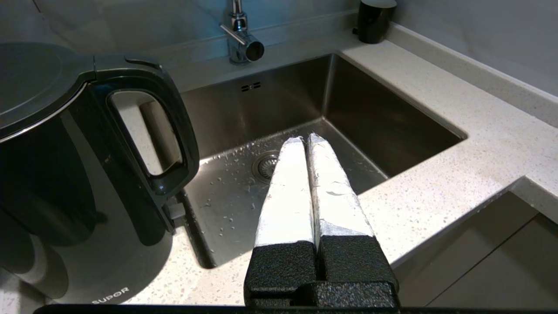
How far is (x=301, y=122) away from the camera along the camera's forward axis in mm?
843

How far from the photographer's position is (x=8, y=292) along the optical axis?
268 mm

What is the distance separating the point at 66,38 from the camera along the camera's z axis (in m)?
0.530

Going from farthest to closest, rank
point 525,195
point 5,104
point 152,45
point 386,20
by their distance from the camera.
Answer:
point 386,20 > point 152,45 > point 525,195 > point 5,104

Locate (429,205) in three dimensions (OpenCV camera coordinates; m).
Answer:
(0.211, 0.064, 0.400)

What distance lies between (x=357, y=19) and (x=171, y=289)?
75.4cm

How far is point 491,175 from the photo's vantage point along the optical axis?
44.7cm

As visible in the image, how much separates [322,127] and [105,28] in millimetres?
580

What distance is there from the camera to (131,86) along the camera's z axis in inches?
8.50

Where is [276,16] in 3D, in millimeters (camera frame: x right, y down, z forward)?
(-11, -360, 709)

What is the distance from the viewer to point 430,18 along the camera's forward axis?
67.6 cm

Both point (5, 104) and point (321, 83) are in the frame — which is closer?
point (5, 104)

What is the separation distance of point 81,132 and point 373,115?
0.633 m

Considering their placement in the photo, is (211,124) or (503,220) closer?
(503,220)

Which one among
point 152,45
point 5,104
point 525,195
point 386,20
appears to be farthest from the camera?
point 386,20

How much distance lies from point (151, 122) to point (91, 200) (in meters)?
0.391

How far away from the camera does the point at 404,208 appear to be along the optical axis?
39.4cm

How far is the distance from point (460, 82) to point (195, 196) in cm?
66.2

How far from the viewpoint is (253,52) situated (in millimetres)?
602

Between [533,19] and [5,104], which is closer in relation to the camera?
[5,104]

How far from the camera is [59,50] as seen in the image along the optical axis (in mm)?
215

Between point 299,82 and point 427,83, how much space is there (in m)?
0.303

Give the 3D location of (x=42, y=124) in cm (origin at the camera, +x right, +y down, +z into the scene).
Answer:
(-14.1, -2.1, 16.5)
